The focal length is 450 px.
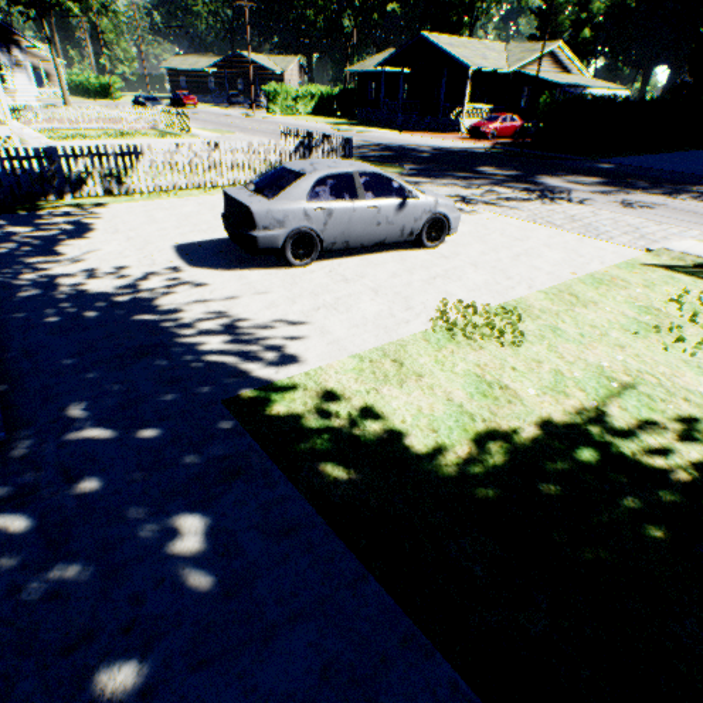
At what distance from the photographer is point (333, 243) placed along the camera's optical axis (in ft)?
28.3

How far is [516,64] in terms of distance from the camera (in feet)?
123

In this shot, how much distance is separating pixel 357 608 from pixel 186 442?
222cm

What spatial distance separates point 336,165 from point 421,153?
18495 millimetres

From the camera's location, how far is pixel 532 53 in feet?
127

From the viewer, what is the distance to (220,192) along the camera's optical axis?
14.3 m

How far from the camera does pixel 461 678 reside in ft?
8.10

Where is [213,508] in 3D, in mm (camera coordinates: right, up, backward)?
(-1086, -1237, -3505)

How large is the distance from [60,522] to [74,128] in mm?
35141

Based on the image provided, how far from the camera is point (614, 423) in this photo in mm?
4632

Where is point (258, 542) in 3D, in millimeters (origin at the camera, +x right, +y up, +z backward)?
(-679, -1399, -3240)

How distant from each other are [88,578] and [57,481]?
1.11m

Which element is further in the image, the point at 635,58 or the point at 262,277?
the point at 635,58

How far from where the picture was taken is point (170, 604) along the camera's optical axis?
2810 millimetres

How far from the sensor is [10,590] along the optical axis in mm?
2867

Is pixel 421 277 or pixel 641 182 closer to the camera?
pixel 421 277

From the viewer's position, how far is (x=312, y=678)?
2452 mm

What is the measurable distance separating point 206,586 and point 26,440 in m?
2.46

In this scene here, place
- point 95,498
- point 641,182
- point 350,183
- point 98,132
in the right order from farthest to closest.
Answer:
point 98,132, point 641,182, point 350,183, point 95,498

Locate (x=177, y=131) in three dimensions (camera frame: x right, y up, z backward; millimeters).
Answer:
(-11176, 14103, -30404)

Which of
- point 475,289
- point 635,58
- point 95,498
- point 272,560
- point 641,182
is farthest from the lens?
point 635,58

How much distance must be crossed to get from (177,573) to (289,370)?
8.85 ft

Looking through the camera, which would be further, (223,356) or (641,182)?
(641,182)
